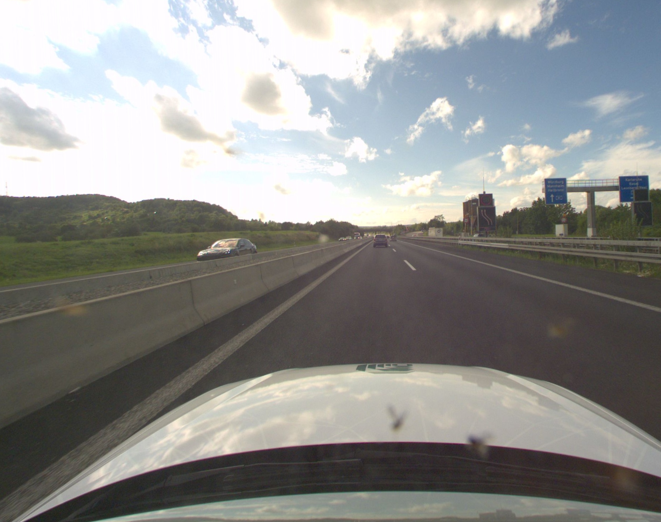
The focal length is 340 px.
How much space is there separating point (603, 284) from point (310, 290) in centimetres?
837

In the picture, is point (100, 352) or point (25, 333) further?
point (100, 352)

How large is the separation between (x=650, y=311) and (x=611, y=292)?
2.13 meters

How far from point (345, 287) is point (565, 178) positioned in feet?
148

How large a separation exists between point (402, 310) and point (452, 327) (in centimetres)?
144

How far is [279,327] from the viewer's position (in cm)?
612

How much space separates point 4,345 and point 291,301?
17.3 feet

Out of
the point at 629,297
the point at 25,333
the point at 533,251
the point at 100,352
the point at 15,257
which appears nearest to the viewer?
the point at 25,333

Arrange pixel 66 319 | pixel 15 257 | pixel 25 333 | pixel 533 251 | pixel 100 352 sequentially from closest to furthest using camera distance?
pixel 25 333, pixel 66 319, pixel 100 352, pixel 533 251, pixel 15 257

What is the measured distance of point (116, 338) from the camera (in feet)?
15.4

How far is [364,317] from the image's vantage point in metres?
6.54

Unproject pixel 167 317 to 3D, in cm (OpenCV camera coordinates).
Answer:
(-240, 81, 572)

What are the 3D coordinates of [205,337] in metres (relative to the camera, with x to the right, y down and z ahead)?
(-1.87, 1.14, 5.76)

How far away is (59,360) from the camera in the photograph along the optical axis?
13.0ft

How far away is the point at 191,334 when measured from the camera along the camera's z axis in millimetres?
5863

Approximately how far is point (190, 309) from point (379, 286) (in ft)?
18.2

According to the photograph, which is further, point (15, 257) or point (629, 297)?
point (15, 257)

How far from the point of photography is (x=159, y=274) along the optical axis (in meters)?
9.92

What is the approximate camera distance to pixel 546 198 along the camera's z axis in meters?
41.9

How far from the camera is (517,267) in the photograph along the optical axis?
46.5ft

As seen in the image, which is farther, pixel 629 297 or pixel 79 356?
pixel 629 297

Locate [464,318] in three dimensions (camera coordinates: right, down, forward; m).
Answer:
(2.41, 1.02, 5.94)

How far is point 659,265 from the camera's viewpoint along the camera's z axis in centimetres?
1208
